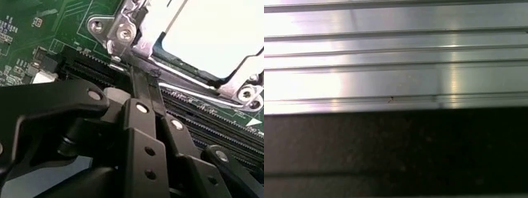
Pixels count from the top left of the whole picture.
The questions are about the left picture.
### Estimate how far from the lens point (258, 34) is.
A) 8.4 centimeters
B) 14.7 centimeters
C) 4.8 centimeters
B)

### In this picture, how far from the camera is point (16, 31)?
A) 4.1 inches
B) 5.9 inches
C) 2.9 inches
B)

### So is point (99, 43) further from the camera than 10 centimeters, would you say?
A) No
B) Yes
B)

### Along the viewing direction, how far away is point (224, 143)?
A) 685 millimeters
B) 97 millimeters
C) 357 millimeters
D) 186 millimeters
D)

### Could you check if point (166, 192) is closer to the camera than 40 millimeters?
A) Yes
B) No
B)

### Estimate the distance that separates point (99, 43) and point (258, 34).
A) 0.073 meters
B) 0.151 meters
A)

